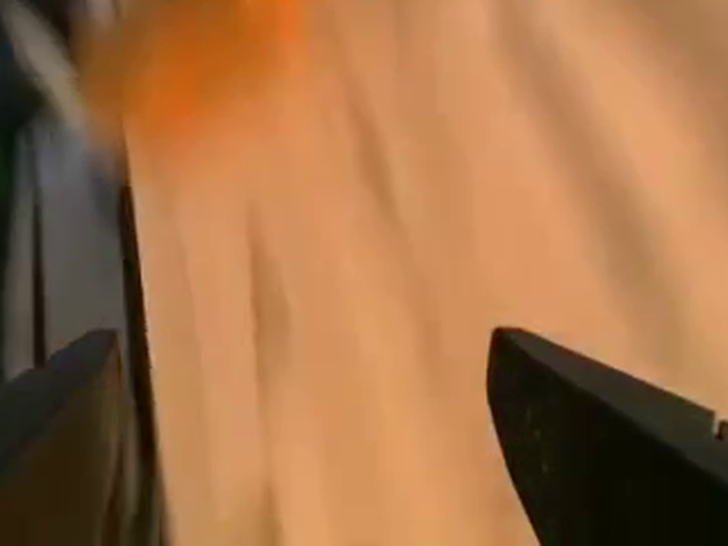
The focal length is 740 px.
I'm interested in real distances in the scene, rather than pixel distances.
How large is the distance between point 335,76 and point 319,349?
0.183m

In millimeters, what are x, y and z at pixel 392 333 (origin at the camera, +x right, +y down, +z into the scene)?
(13, 32, 407)

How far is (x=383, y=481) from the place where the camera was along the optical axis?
386 mm

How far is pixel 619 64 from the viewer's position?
367mm

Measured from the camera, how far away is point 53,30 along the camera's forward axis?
59.2 cm

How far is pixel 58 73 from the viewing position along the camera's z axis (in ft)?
1.975

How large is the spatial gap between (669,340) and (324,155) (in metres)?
0.235

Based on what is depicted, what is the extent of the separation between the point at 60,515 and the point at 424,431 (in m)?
0.314

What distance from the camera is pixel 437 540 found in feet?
1.182

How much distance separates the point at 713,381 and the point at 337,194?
22.9cm

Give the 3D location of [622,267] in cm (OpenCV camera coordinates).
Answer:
(11.0, -0.3, 34.2)

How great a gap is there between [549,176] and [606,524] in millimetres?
306

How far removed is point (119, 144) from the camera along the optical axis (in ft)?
1.783

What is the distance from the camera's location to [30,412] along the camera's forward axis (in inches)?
2.84

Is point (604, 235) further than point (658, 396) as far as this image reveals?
Yes

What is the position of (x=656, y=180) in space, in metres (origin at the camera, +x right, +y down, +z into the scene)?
(0.125, -0.041, 0.343)

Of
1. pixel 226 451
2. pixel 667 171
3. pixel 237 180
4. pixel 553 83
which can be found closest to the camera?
pixel 667 171

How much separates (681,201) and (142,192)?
0.414 m

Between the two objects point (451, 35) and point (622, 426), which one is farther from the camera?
point (451, 35)

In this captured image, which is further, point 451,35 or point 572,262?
point 451,35

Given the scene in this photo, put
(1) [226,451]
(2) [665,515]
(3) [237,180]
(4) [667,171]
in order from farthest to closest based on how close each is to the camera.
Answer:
(3) [237,180] > (1) [226,451] > (4) [667,171] > (2) [665,515]

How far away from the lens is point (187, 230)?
544 mm

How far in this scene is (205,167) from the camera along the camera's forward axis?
55.1cm
